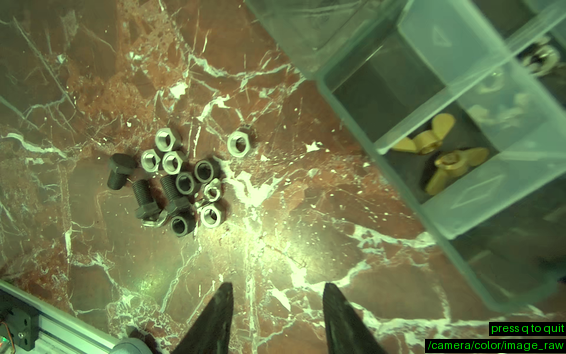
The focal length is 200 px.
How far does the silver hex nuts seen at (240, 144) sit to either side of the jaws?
35 mm left

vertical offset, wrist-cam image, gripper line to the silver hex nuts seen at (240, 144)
22 mm up

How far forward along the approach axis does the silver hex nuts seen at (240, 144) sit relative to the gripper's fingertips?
Approx. 144 mm

